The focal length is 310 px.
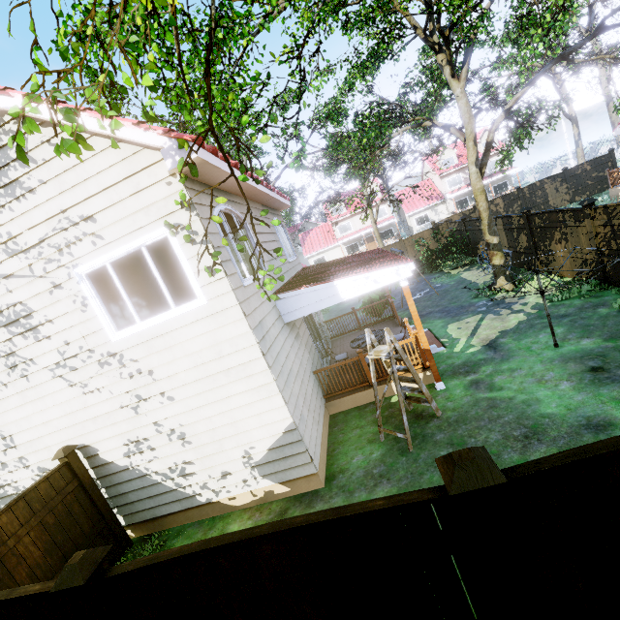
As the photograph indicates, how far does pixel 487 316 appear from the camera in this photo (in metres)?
10.2

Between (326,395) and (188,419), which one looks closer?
(188,419)

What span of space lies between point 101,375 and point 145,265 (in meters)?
3.33

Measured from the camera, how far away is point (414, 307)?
7.04m

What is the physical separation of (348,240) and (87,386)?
39985 millimetres

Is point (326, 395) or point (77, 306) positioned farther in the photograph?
point (326, 395)

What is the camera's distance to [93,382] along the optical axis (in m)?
5.88

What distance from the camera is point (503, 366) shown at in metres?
7.30

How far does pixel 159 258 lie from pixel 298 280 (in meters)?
3.80

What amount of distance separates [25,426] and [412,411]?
8.14 meters

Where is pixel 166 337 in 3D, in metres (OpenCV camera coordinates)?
(-2.56, 0.49, 5.51)

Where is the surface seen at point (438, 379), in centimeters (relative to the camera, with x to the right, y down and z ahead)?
(306, 165, 739)

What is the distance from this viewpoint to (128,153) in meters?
4.80

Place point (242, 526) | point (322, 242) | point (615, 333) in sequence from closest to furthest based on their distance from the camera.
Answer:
point (242, 526), point (615, 333), point (322, 242)

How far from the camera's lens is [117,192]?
16.3 feet

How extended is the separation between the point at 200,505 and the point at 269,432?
2.38 meters

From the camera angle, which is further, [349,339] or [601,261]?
[349,339]

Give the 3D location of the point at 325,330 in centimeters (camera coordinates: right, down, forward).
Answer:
(60, 84, 1245)

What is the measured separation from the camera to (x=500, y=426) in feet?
18.5

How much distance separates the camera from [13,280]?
554 cm

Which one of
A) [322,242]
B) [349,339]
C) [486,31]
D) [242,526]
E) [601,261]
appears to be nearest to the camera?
[242,526]

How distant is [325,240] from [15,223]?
40887 millimetres

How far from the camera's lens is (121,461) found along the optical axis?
6.27m
